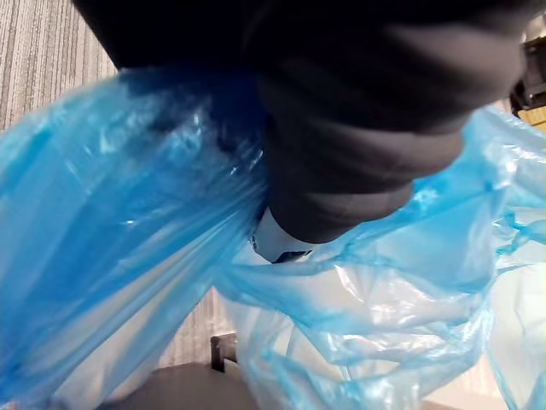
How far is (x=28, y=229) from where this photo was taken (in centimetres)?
10.0

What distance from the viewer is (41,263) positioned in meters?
0.10

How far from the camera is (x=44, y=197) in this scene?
0.321ft

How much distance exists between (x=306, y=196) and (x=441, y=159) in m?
0.03

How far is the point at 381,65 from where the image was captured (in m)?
0.04

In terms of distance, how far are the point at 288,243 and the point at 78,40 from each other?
0.81 metres

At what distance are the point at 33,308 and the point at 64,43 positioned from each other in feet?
2.44

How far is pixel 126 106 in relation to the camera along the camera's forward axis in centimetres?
9.1

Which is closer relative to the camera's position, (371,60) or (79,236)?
(371,60)

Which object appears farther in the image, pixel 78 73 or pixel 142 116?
pixel 78 73

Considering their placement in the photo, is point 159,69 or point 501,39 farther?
point 159,69

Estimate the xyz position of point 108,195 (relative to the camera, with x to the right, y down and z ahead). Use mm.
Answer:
(-62, -7, 94)

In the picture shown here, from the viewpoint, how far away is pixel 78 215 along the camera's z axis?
0.318ft

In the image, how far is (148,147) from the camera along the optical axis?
0.295 ft

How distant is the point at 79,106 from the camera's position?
94mm

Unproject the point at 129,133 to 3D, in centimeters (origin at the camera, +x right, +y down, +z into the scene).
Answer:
(-5.2, -2.8, 9.1)

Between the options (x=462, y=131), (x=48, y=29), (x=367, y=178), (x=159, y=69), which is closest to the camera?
(x=367, y=178)

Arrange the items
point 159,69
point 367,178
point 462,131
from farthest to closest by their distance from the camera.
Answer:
1. point 462,131
2. point 159,69
3. point 367,178

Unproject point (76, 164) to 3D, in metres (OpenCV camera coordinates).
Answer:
(-0.074, -0.018, 0.094)

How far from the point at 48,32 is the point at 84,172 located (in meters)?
0.76

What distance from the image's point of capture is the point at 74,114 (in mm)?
93

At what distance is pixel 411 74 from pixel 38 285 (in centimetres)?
14.2
